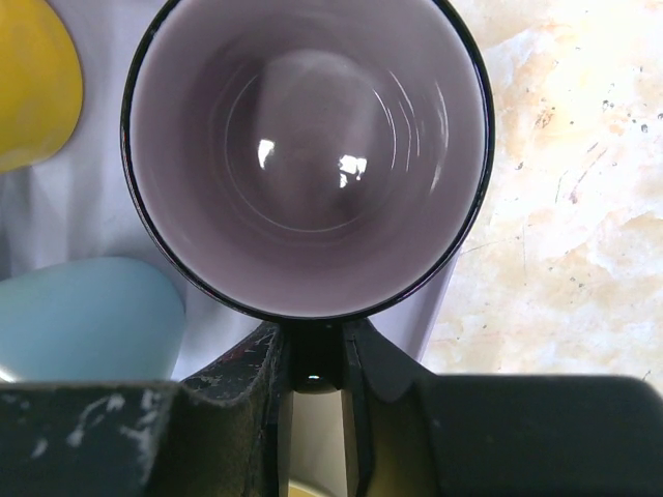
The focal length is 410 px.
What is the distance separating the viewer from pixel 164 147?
0.355ft

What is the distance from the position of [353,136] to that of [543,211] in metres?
0.104

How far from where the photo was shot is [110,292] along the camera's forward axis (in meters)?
0.152

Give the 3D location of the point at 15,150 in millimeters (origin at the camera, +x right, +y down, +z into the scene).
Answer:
(-123, -40, 156)

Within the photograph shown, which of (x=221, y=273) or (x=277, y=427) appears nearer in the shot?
(x=277, y=427)

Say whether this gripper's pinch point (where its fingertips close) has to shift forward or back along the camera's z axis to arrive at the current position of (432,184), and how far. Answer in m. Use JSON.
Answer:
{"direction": "back", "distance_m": 0.031}

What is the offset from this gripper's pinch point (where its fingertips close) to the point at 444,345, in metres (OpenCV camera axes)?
(0.063, 0.029, 0.062)

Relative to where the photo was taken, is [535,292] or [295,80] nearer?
[295,80]

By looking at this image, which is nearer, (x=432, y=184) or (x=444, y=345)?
(x=432, y=184)

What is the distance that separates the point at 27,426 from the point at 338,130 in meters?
0.127

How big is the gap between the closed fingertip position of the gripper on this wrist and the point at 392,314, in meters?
0.066

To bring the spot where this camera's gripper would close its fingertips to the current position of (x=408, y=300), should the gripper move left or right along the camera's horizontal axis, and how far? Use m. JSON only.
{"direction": "right", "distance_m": 0.042}

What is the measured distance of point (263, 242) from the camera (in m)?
0.136

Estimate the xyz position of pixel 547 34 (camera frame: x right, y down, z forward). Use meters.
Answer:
(0.090, -0.090, 0.167)

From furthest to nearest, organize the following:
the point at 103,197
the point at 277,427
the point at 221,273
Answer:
the point at 103,197, the point at 221,273, the point at 277,427

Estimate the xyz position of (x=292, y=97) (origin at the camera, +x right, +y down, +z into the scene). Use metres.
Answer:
(-0.013, -0.052, 0.137)

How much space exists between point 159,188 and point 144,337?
7.4 centimetres

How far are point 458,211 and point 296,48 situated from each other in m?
0.071

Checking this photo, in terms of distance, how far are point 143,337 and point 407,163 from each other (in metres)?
0.117

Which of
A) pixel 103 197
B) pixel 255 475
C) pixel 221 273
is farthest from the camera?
pixel 103 197

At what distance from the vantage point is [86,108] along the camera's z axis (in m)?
0.181

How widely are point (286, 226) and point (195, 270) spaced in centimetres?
4.8

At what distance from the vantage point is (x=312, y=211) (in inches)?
5.85

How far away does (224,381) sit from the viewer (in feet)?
0.251

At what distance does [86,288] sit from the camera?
14.6cm

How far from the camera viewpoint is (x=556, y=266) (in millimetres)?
196

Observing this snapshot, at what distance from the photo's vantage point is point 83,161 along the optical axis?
18.8 cm
